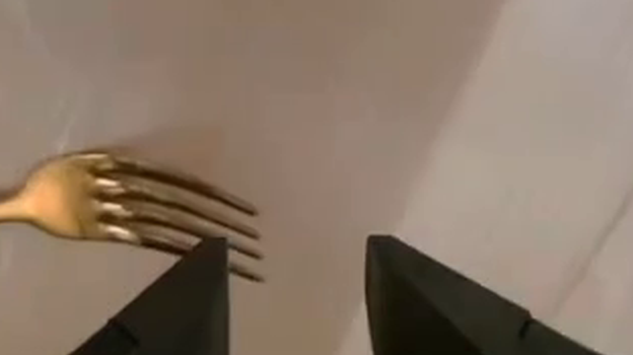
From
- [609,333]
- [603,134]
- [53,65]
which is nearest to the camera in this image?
[53,65]

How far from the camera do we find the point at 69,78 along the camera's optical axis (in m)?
0.128

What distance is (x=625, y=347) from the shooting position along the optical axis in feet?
0.593

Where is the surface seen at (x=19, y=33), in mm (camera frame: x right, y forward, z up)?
(-59, 123, 28)

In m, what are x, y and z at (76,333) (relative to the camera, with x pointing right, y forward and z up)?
(-0.061, 0.161, -0.040)

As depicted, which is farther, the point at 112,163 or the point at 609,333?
the point at 609,333

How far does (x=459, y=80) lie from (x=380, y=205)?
3.3cm

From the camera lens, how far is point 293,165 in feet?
0.471

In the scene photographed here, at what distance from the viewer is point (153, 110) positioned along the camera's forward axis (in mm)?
134

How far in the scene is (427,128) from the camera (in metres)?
0.143

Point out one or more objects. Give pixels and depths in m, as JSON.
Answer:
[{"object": "green-handled fork", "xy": [27, 214], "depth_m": 0.141}]

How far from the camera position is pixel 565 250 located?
162 mm

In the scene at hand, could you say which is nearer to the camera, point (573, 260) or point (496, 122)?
point (496, 122)

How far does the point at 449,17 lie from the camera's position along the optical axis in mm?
131

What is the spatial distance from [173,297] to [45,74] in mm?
70

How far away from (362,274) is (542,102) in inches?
2.20

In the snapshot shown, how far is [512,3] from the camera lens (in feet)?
0.429
